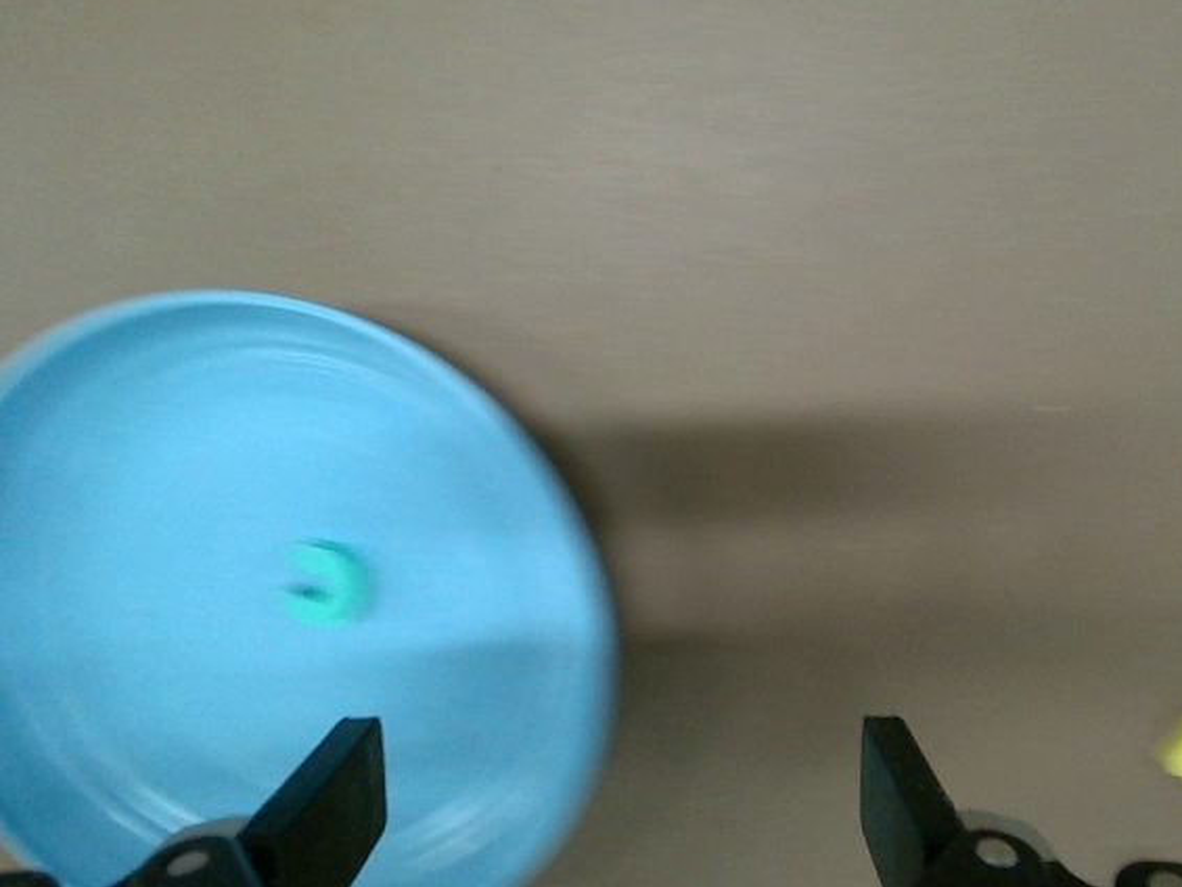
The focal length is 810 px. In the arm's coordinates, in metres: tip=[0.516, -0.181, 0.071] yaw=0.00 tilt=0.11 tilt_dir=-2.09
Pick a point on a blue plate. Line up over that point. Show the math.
Blue plate: at (277, 528)
Going straight down, the gripper lands at: (656, 586)
Gap right in the image: about -0.113 m
Gap up in the image: about 0.019 m
Image right, in the arm's axes = (cos(yaw), sin(yaw)) = (cos(0.00), sin(0.00)) = (1.000, 0.000)
Image up, in the arm's axes = (-sin(yaw), cos(yaw)) = (0.000, 1.000)
Move = gap right * image right + gap up * image up = -0.113 * (1.000, 0.000) + 0.019 * (0.000, 1.000) = (-0.113, 0.019) m
Goal = tip + move = (0.516, -0.181) + (-0.113, 0.019) = (0.403, -0.162) m
Length of the move = sqrt((-0.113)^2 + 0.019^2) = 0.115 m
Lined up to begin with (within 0.02 m)? 0.115 >= 0.02, so no
